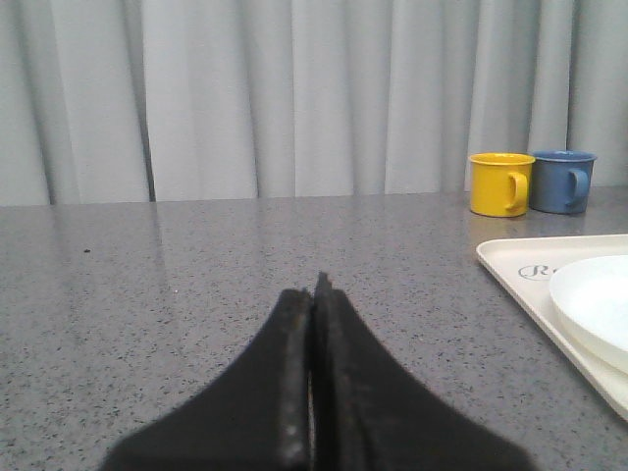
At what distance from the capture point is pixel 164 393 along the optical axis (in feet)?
0.913

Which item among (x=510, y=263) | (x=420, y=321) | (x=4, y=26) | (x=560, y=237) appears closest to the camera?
(x=420, y=321)

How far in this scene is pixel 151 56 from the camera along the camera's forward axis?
0.654 metres

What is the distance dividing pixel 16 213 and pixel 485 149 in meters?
0.675

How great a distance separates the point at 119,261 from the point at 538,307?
385 mm

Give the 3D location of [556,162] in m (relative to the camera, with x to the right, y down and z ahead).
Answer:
(0.286, -0.061, 0.573)

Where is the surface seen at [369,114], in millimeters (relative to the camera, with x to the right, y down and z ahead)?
(79, -144, 696)

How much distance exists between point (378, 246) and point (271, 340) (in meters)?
0.419

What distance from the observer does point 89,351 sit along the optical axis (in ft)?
1.068

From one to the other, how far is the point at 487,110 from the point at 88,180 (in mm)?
579

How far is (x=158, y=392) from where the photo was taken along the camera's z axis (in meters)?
0.280

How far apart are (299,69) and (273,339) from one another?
615 millimetres

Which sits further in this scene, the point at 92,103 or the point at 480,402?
the point at 92,103

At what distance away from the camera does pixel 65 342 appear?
0.338 metres

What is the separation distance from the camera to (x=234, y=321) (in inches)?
14.06

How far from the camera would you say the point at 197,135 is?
68.8 cm

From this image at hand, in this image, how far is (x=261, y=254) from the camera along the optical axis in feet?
1.617

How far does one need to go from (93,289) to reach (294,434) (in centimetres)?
41.2

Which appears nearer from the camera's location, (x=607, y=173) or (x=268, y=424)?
(x=268, y=424)

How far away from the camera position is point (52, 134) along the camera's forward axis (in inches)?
27.58

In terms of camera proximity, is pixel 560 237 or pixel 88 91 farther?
pixel 88 91

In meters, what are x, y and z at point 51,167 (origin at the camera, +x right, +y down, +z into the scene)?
(-0.388, -0.069, 0.715)

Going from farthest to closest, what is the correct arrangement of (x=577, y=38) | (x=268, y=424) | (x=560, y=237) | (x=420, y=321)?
(x=577, y=38), (x=560, y=237), (x=420, y=321), (x=268, y=424)
